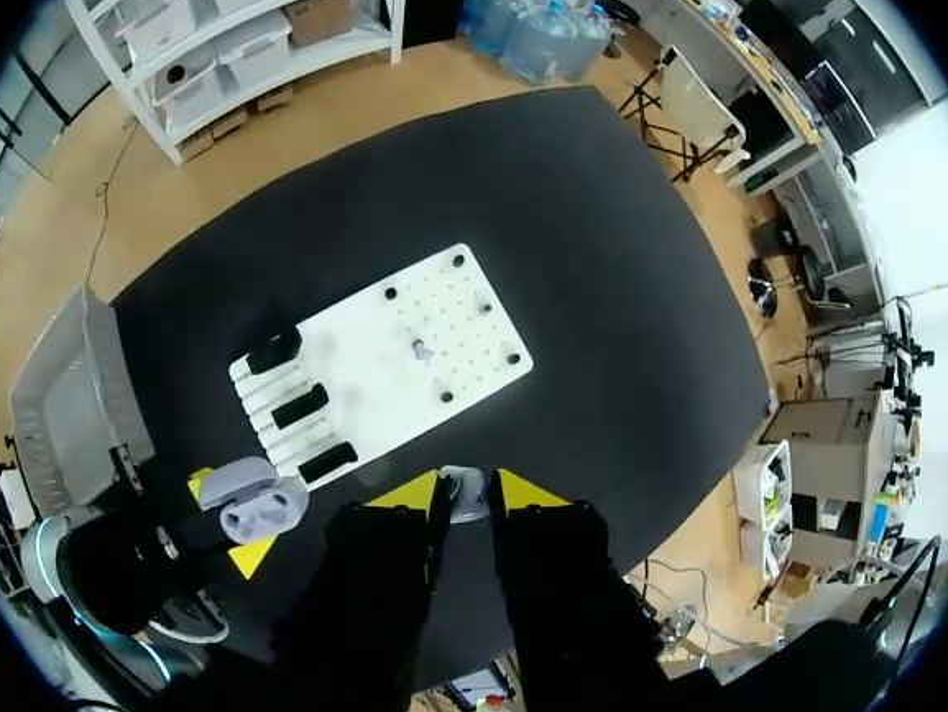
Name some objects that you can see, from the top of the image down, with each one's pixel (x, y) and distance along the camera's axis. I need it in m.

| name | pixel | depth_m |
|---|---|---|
| brown cardboard box | [234, 120] | 0.993 |
| white folding chair | [708, 130] | 0.920 |
| white pegboard tray | [416, 349] | 0.321 |

